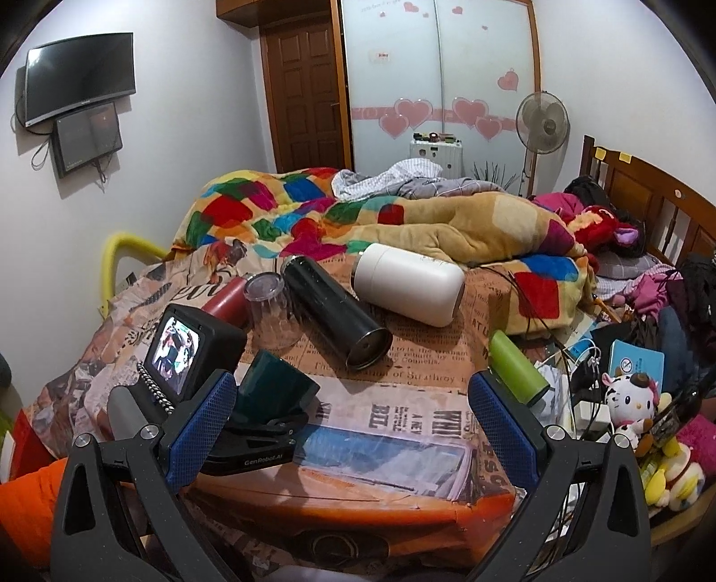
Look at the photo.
For this image, is the green bottle @ column 517, row 367 less than 6.7 inches away from the camera? Don't guess: give 'None' if it isn't shown.
Answer:
No
What's the depth to the surface at column 520, row 211 (inches)? Roughly is fine. Leave out the unit.
Answer:
23
